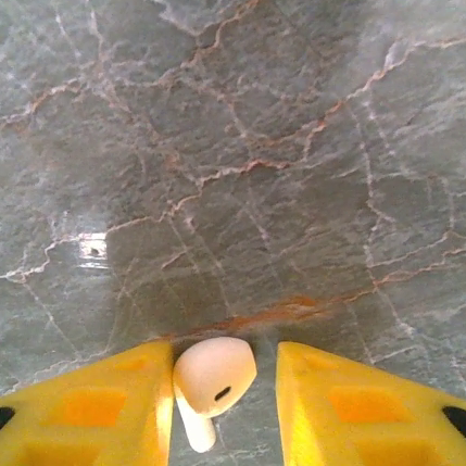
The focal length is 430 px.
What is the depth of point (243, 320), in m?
0.088
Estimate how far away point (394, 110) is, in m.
0.068
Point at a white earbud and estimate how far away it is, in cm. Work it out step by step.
Position in the image: (214, 370)
Edge pixels: (175, 367), (234, 404)
Span in pixels = √((234 − 175)² + (404 − 367)²) = 70 px
Actual span ≈ 1.5 cm
Depth = focal length × actual span / span in pixels = 430 × 1.5 / 70 = 9.2 cm
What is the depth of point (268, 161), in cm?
7.4
